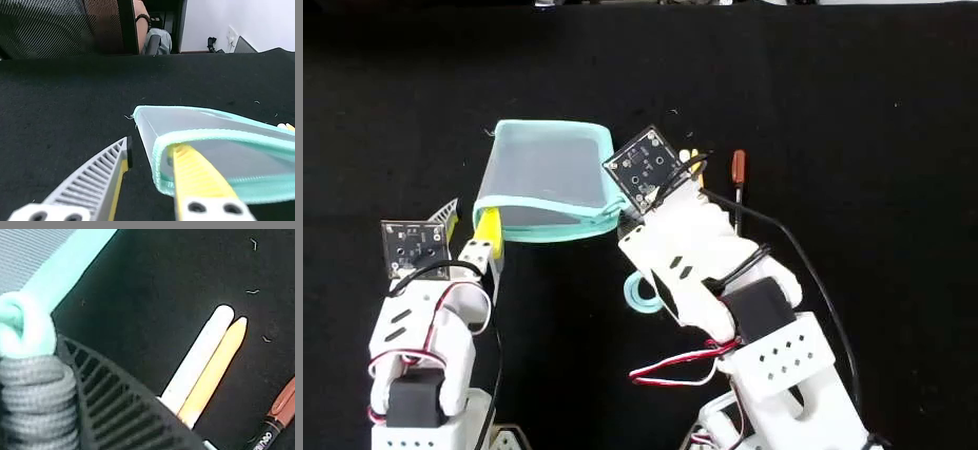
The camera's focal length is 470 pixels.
Not the pixel distance, the real one: how far is the white pen @ 199,351 from the surface at 251,259, in cm? No need to be exact.
Close to 8 cm.
Tell me the distance between the camera and the surface at 243,441. Give it in cm. No need to be exact.
Depth: 28 cm.
The zipper pull strap @ 29,436 nearer to the lens than the brown-capped pen @ 281,406?
Yes
Are the camera and the orange pen @ 217,365 less than 20 cm apart?
No
Along the viewing direction, how far away is the white pen @ 199,351, in cm? No need to be exact.
28 cm from the camera.
Which is nearer in depth, the surface at 208,287 or the surface at 126,419?
Looks like the surface at 126,419.
Which has the lower depth value, the surface at 251,259 or the surface at 157,394?
Going with the surface at 157,394.
